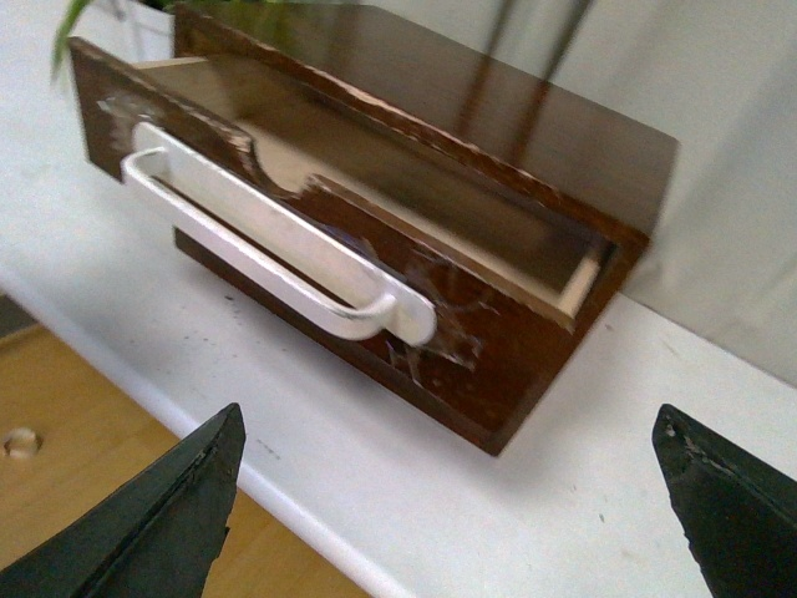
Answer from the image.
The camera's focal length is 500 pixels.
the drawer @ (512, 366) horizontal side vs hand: Right
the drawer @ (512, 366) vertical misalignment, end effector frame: 0.069 m down
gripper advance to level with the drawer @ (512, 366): 0.107 m
